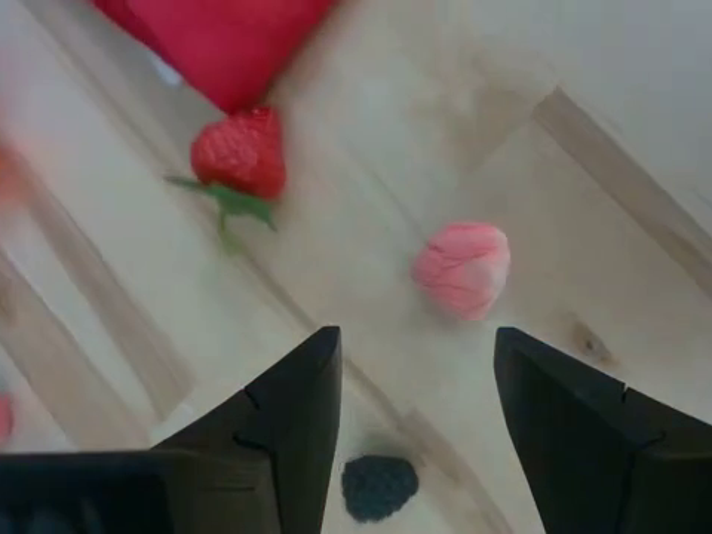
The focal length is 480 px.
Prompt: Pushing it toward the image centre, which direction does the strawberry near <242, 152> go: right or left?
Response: Right

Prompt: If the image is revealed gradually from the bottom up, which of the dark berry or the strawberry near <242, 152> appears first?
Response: The dark berry

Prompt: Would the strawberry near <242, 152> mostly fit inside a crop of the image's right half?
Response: No

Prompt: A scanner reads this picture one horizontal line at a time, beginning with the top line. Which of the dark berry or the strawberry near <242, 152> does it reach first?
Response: The strawberry

